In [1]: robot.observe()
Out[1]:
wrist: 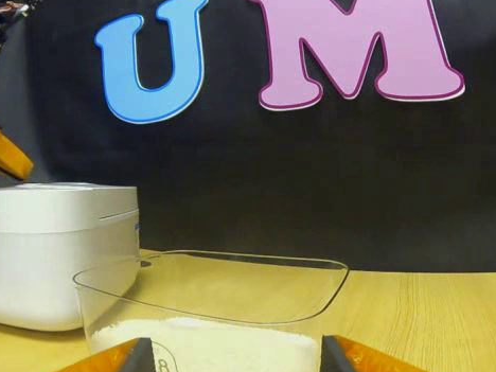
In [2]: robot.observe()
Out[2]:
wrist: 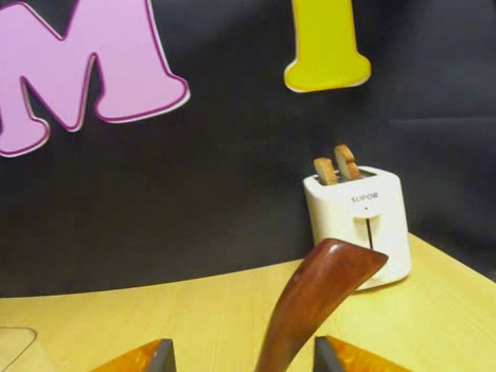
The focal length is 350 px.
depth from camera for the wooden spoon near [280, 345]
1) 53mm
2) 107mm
2
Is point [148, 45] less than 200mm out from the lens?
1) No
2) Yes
1
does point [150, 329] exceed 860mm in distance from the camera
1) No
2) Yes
1
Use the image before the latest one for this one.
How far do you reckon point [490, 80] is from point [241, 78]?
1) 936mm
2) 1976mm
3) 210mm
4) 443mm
4
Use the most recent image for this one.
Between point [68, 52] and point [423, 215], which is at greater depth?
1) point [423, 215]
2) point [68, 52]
1
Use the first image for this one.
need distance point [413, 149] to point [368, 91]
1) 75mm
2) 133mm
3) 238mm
2
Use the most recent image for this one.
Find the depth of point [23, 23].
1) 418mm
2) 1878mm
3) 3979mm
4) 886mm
1
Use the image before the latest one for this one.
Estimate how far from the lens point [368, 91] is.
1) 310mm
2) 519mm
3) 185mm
2
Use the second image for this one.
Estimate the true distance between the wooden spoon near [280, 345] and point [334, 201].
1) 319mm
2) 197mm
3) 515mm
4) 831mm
1
